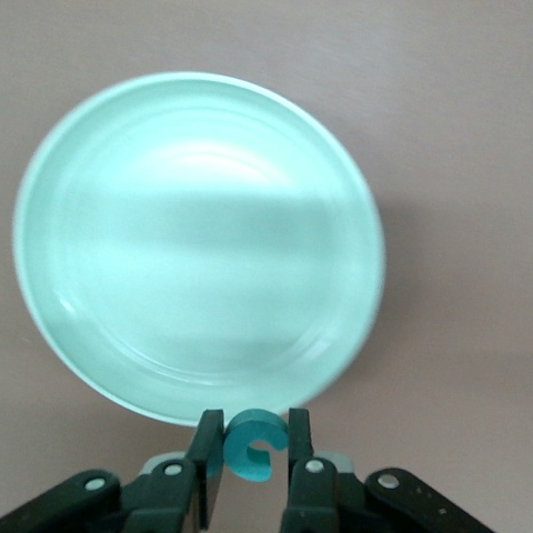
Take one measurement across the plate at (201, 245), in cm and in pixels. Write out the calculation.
Actual span ≈ 19.7 cm
Opposite edges: (17, 272), (379, 221)
Span in pixels = sqrt((379 - 17)^2 + (272 - 221)^2) = 366 px
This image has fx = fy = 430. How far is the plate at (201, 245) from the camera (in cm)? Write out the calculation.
Depth = focal length * actual span / span in pixels = 430 * 19.7 / 366 = 23.1 cm
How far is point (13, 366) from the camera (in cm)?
27.6
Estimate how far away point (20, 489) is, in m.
0.302
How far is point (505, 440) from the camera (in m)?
0.290
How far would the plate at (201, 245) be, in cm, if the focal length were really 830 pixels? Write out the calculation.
Depth = focal length * actual span / span in pixels = 830 * 19.7 / 366 = 44.7 cm
